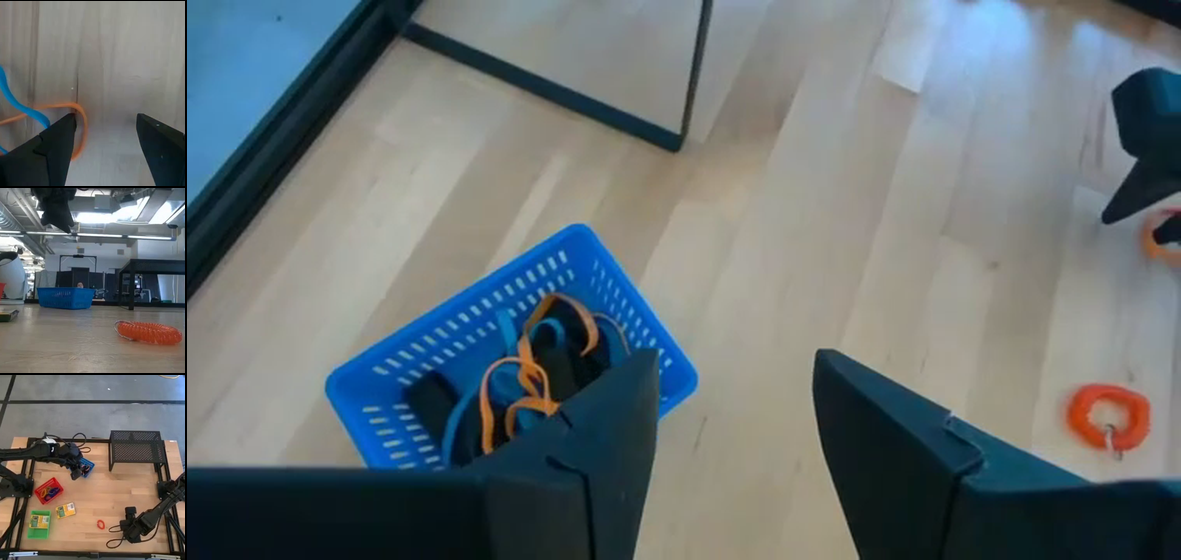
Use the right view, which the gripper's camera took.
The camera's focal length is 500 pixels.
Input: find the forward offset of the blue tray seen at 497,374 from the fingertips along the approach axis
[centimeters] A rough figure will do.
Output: Estimated 15 centimeters.
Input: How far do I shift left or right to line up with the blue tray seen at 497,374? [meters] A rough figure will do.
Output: Something like 0.12 meters left.
